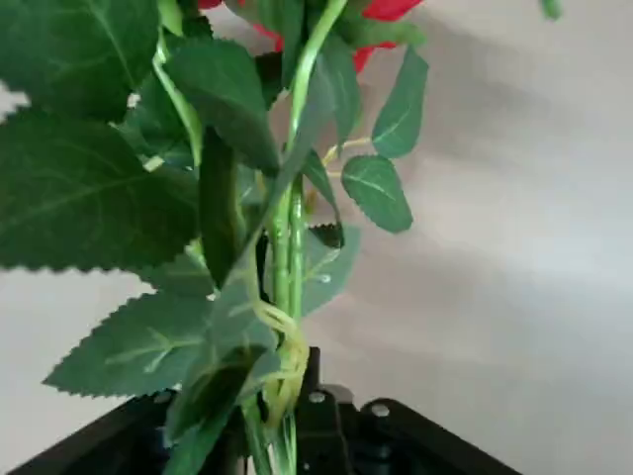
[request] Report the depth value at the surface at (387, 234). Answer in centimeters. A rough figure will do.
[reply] The camera is 22 centimeters from the surface at (387, 234).
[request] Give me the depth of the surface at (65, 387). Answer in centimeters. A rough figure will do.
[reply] Estimated at 8 centimeters.
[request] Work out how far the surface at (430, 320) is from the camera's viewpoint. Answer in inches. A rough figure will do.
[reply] Maybe 9 inches.
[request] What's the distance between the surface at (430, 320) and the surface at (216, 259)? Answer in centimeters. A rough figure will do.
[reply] Roughly 17 centimeters in a straight line.
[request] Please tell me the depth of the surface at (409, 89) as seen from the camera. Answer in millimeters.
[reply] Maybe 177 millimeters.
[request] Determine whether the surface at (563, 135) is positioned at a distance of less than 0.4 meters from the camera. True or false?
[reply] true
